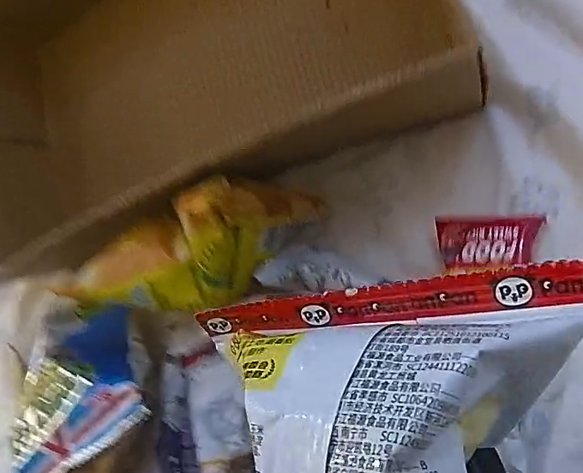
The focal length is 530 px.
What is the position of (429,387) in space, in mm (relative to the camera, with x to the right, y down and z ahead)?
(24, 26, 88)

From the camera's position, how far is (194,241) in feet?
0.64

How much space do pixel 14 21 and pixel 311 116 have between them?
265mm

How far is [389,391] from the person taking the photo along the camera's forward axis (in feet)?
0.30

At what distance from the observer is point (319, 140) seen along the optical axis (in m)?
0.21

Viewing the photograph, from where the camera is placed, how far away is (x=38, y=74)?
352 millimetres

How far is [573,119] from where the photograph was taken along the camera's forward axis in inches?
7.74

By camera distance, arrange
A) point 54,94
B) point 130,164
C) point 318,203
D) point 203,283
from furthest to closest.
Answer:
point 54,94, point 130,164, point 318,203, point 203,283

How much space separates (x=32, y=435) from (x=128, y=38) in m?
0.24

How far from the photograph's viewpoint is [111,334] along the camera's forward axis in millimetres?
252

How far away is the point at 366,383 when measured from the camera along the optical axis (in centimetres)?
9.4

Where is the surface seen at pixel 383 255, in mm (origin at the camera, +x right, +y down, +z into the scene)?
(39, 8, 223)

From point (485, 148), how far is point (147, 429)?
20.3cm

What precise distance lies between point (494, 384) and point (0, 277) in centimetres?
25.5

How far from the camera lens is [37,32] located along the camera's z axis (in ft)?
1.09

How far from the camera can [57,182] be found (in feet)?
1.13

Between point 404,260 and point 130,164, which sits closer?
point 404,260

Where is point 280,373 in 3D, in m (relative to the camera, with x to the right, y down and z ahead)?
(-0.003, 0.028, 0.107)

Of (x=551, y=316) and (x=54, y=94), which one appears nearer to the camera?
(x=551, y=316)

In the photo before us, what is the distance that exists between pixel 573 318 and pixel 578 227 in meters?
0.11

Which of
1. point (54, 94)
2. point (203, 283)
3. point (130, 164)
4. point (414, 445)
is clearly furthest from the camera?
point (54, 94)

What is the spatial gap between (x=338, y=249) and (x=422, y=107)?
7.2 centimetres
